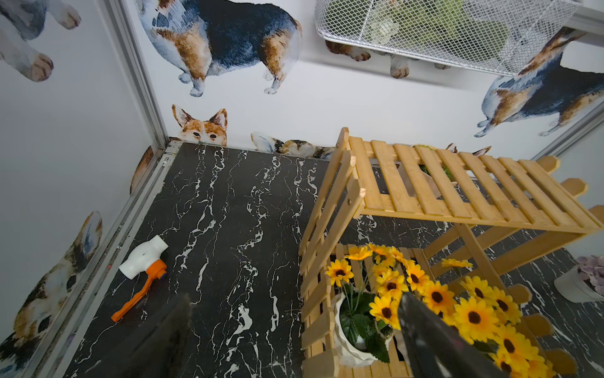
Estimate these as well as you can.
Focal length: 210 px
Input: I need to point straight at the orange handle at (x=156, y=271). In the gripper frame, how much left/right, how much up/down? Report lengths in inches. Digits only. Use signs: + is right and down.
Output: -9.4, 7.8
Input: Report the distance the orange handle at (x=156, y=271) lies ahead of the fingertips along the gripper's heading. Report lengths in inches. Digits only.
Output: 7.8
